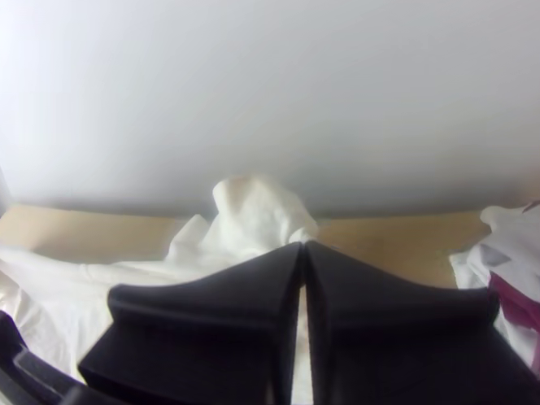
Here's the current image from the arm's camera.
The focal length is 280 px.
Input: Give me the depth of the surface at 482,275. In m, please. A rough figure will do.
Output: approximately 0.20 metres
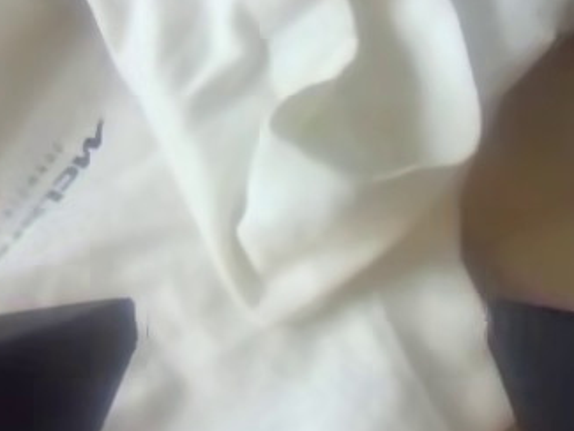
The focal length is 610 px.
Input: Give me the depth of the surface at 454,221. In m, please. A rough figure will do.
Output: approximately 0.18 metres
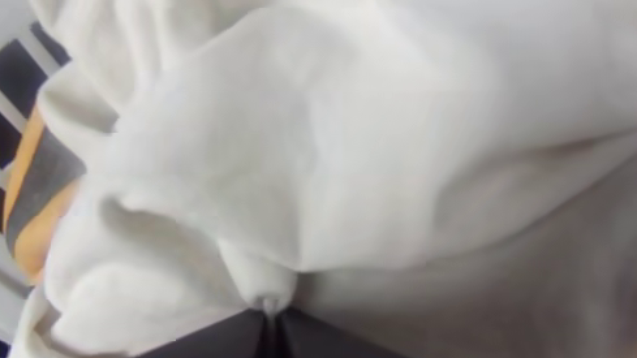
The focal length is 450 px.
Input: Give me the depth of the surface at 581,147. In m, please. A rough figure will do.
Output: approximately 0.10 metres
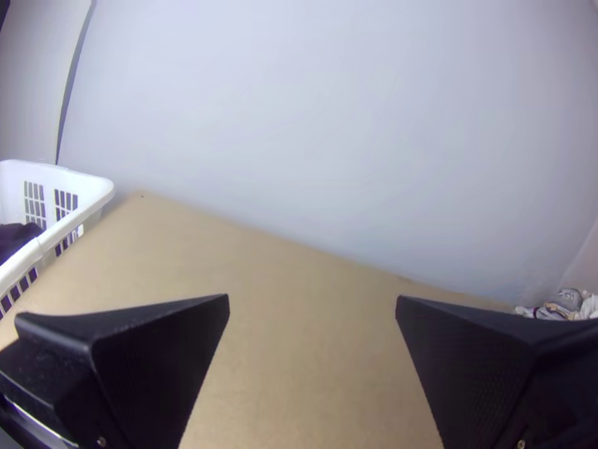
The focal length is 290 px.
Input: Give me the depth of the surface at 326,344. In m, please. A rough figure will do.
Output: approximately 0.35 metres
